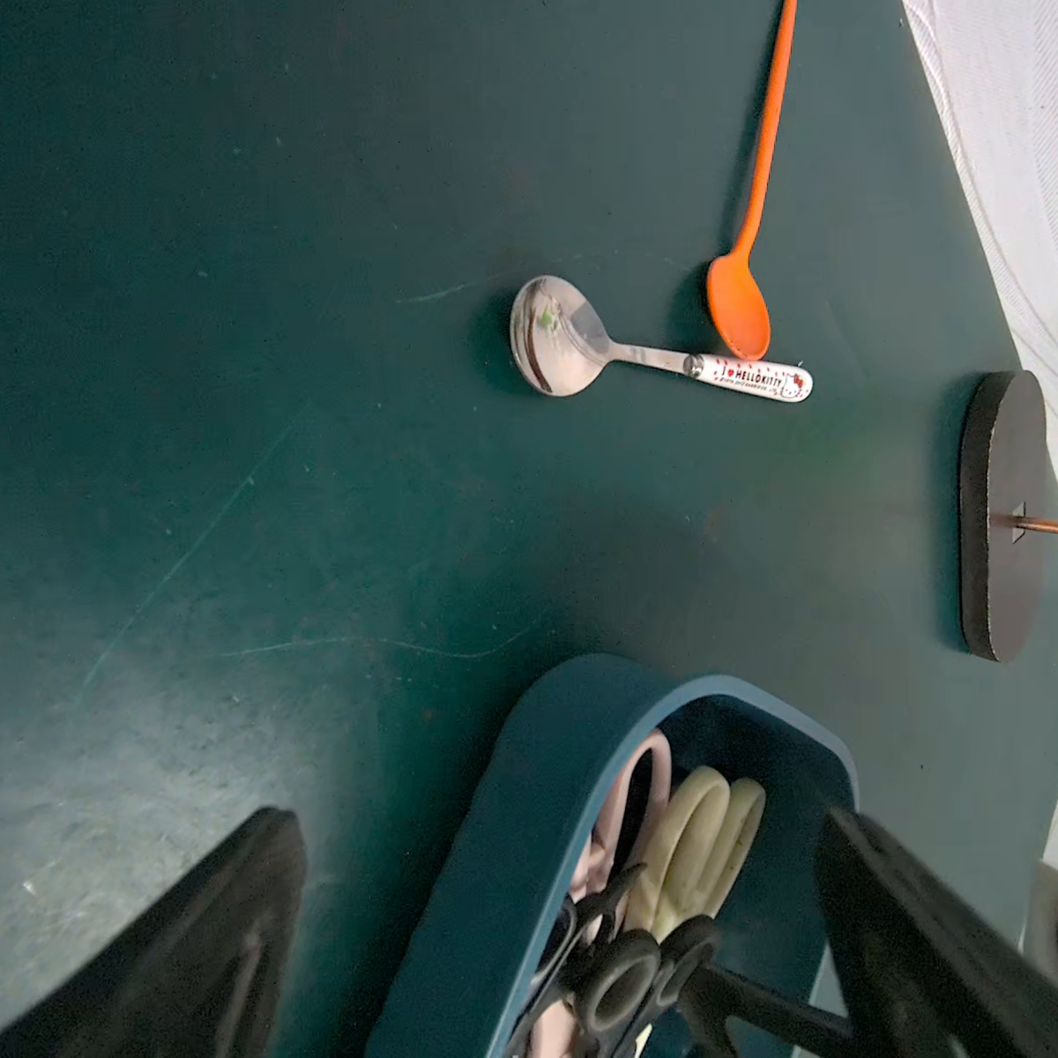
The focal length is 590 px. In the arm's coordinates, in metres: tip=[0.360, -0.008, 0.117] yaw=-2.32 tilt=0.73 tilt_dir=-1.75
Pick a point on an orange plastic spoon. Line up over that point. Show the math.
Orange plastic spoon: pixel (732, 288)
Spot straight below the gripper: (353, 664)
Error right in the image ≈ 0.159 m
Error up in the image ≈ 0.124 m
Image right, in the arm's axes = (cos(yaw), sin(yaw)) = (cos(-2.32), sin(-2.32)) = (-0.681, -0.732)
Image up, in the arm's axes = (-sin(yaw), cos(yaw)) = (0.732, -0.681)
Move = error right · image right + error up · image up = 0.159 · (-0.681, -0.732) + 0.124 · (0.732, -0.681) = (-0.018, -0.201) m
Goal = tip + move = (0.360, -0.008) + (-0.018, -0.201) = (0.342, -0.209) m
Distance to move = √((-0.018)² + (-0.201)²) = 0.202 m
Lined up before moving (within 0.02 m)? 0.202 ≥ 0.02, so no
